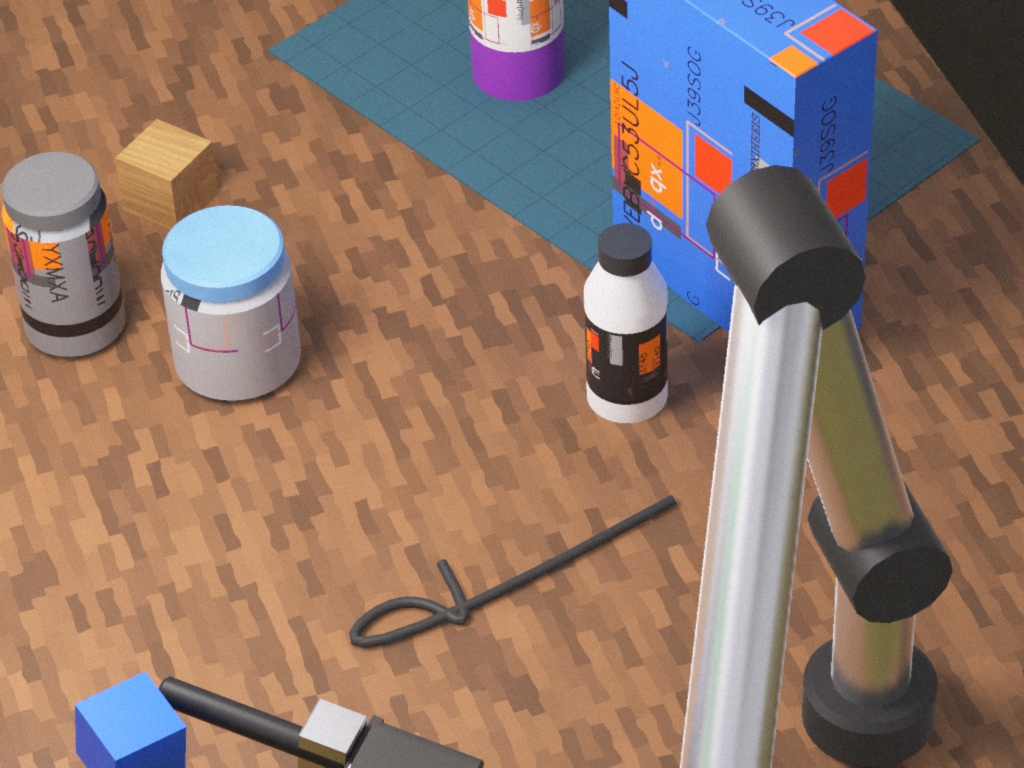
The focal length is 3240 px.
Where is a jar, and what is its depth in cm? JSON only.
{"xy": [230, 303], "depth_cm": 183.0}
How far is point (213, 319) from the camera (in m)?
1.83
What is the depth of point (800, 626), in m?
1.75
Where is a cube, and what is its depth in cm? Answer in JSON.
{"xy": [166, 174], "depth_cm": 196.6}
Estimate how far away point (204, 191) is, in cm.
200.0
